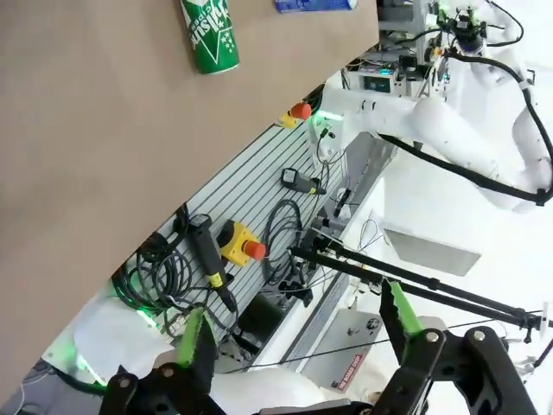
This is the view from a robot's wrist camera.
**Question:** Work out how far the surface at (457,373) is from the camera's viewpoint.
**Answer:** 0.084 meters.

